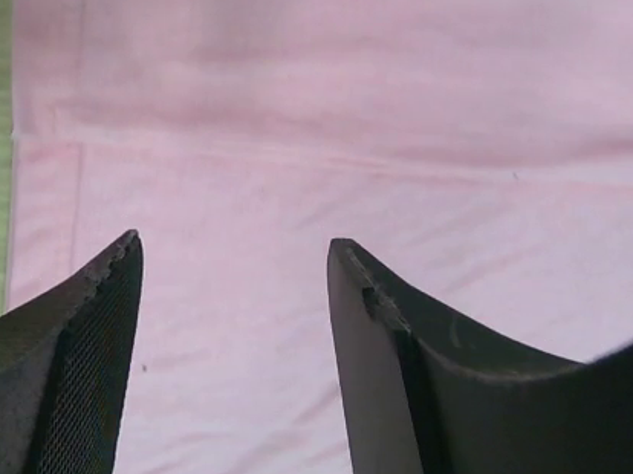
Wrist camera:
* **end effector lateral offset to the pink cloth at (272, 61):** Right 1.2 cm.
* **the pink cloth range from camera:** 22.2 cm.
